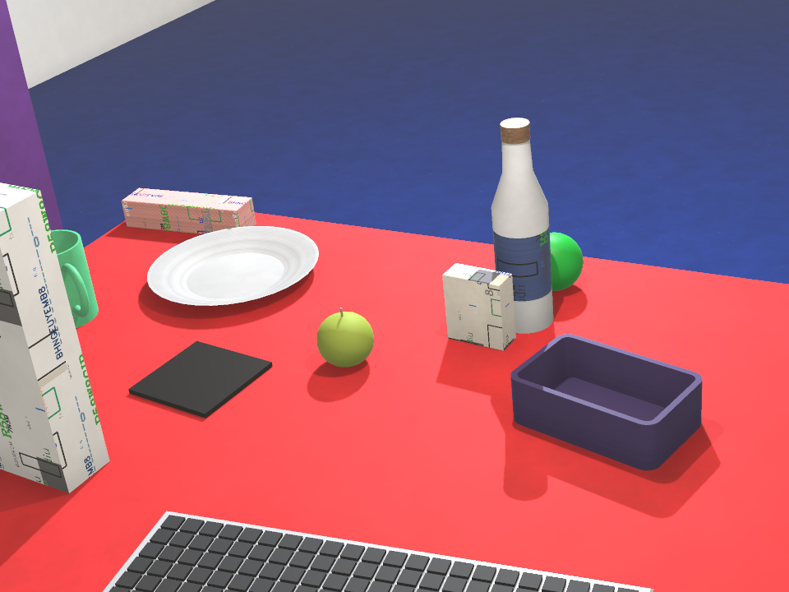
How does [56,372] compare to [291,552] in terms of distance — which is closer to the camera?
[291,552]

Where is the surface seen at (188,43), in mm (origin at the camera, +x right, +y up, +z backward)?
(-790, 969, -4752)

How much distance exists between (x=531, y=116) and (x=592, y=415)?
265.8 centimetres

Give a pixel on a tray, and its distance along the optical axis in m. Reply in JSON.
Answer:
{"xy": [611, 390], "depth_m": 1.226}

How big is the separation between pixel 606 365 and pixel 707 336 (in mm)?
149

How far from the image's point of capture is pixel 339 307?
1440mm

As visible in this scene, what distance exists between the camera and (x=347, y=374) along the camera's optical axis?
4.289ft

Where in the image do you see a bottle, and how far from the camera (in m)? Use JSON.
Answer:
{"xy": [523, 230], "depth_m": 1.286}

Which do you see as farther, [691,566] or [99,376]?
[99,376]

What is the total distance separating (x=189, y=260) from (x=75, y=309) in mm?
178

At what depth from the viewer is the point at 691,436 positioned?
45.30 inches

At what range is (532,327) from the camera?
1341 millimetres

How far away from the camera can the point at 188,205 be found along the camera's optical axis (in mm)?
1647

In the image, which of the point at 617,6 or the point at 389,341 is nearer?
the point at 389,341

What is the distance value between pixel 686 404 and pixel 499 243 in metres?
0.28

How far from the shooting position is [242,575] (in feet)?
3.33

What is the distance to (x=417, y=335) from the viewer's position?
1365 millimetres

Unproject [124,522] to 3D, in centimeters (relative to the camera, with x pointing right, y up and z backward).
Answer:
(-24.5, -20.5, -112.2)

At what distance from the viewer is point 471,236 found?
3.02 m
